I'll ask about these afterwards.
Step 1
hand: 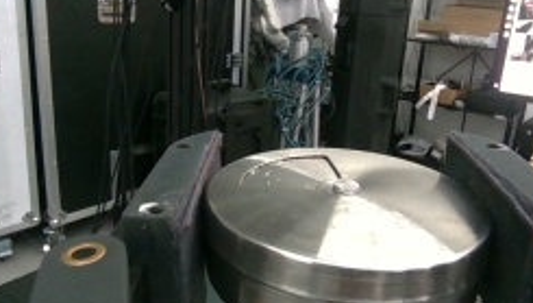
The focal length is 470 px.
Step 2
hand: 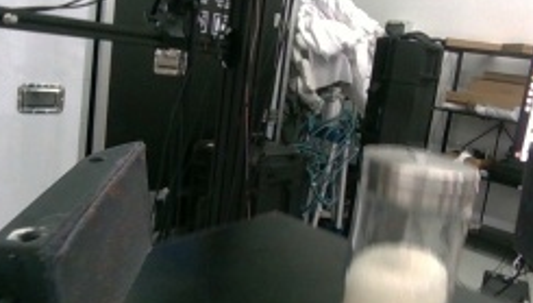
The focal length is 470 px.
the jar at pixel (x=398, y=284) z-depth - 0.2 m
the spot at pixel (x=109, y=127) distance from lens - 1.9 m
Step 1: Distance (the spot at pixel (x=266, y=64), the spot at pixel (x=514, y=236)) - 2.6 m
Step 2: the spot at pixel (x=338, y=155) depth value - 2.3 m
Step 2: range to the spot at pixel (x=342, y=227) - 2.5 m
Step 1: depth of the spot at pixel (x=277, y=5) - 2.5 m
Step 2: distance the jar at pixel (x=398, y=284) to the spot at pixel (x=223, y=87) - 1.2 m
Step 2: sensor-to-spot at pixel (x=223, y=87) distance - 1.4 m
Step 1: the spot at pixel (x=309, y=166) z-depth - 0.1 m
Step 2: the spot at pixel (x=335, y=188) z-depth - 2.4 m
